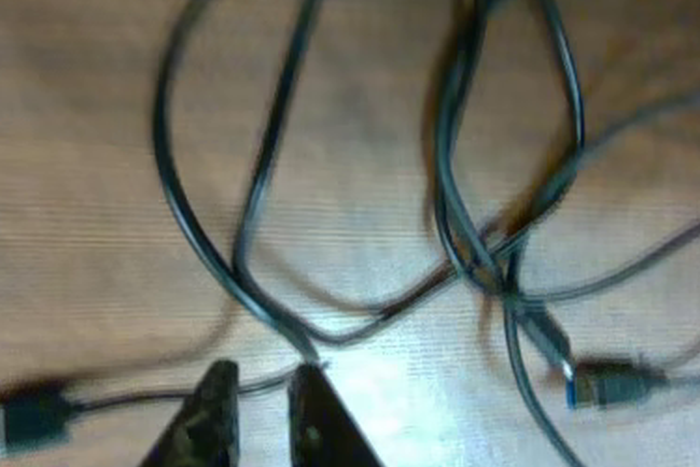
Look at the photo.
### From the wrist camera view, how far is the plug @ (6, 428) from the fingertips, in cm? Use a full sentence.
From the end effector fingertips to the plug @ (6, 428) it is 10.4 cm.

